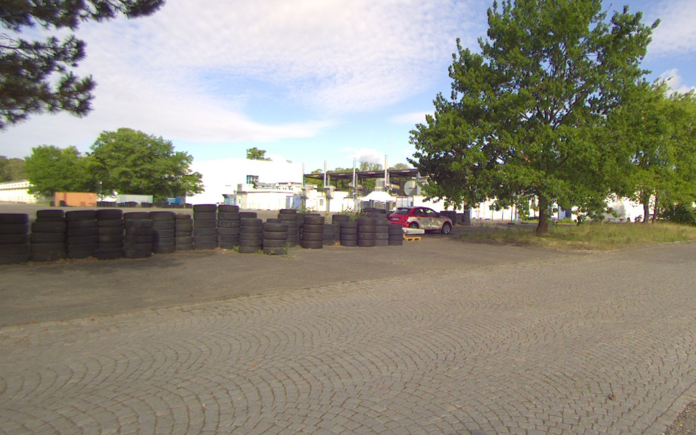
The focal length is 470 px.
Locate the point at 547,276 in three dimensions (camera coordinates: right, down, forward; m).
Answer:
(4.21, 1.19, 9.66)

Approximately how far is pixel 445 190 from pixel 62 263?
14.6 m

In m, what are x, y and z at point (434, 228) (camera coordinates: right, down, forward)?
(4.82, 0.58, 25.85)

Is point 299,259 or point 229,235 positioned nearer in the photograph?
point 299,259

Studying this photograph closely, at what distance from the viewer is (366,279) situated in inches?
363

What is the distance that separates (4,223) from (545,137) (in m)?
17.0

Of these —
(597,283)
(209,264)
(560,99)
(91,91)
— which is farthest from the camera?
(560,99)

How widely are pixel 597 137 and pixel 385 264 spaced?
11.8 meters

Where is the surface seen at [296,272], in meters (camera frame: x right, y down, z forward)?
(-1.01, 1.04, 9.41)

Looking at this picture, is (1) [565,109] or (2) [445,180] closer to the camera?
(1) [565,109]

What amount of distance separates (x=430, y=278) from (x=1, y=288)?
7034mm

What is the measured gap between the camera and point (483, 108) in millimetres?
23485

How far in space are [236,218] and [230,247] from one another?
1.53 metres

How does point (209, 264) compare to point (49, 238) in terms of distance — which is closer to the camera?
point (209, 264)

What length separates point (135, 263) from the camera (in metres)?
10.2

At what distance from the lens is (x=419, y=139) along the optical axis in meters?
19.3

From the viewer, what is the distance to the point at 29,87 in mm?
7800

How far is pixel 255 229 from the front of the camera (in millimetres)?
13623

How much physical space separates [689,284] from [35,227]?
46.8 ft

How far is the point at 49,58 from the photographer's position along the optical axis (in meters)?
11.7

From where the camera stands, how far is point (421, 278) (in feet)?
30.2

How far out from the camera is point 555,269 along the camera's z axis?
10.9 meters

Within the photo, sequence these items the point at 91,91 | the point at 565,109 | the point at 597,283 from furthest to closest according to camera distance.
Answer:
the point at 565,109
the point at 597,283
the point at 91,91
